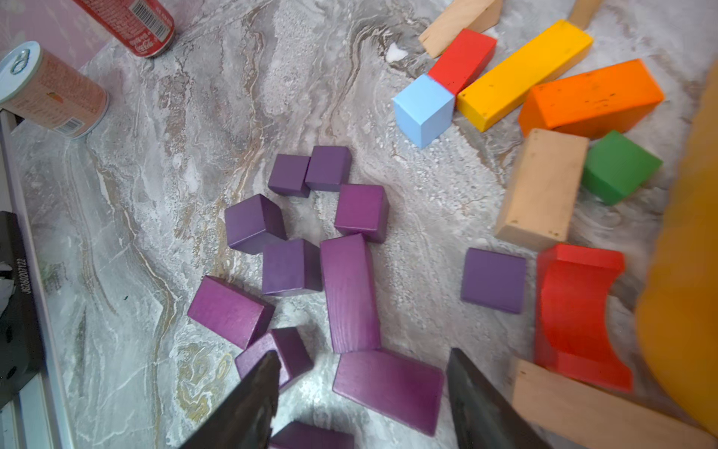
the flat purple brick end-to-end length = 5.9cm
